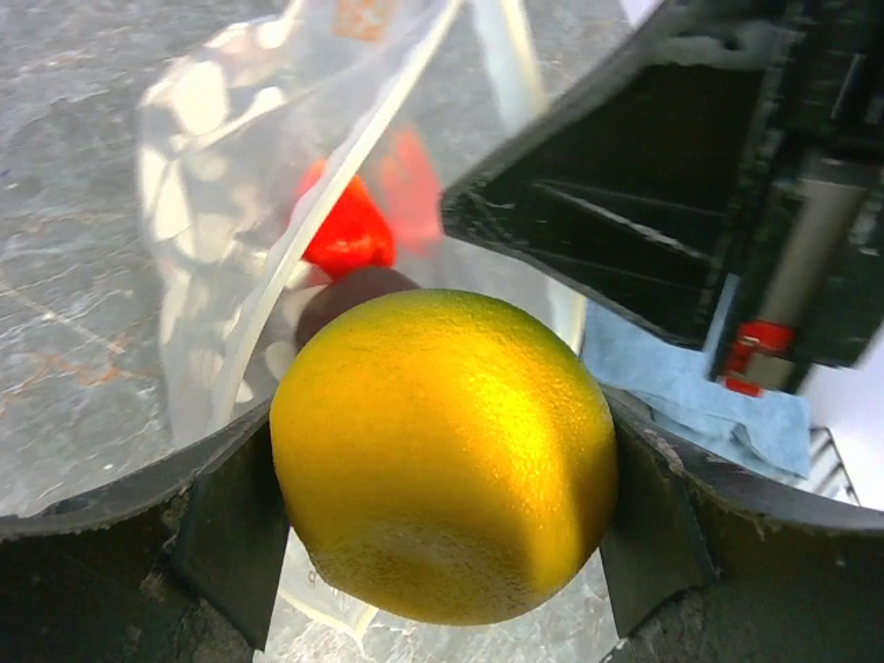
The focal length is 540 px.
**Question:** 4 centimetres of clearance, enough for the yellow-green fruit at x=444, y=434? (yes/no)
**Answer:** no

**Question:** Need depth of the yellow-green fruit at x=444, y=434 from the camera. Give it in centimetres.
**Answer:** about 9.1 centimetres

